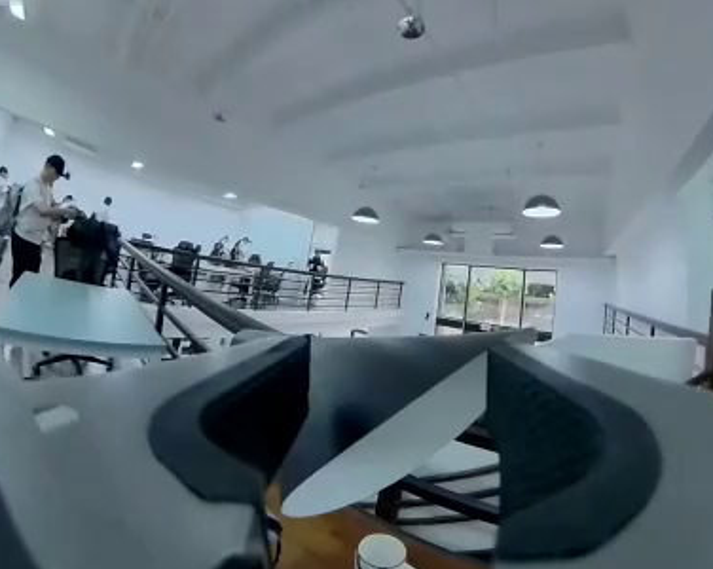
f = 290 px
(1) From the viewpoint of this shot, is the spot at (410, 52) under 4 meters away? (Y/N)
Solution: Y
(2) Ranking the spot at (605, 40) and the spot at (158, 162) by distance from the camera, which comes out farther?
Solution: the spot at (158, 162)
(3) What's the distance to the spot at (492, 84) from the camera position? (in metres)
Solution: 2.55 meters
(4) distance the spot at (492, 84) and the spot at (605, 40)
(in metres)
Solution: 1.38 meters
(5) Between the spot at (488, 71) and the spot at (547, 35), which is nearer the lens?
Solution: the spot at (547, 35)
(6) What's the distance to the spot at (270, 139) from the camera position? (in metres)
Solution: 4.94 meters
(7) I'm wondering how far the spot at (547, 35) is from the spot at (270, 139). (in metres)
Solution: 4.84 meters
